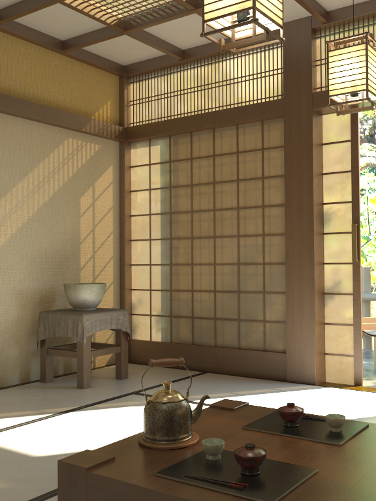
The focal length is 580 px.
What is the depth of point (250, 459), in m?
1.708
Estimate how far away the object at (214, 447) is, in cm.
188.3
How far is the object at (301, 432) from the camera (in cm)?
224.7
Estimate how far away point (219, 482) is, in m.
1.664
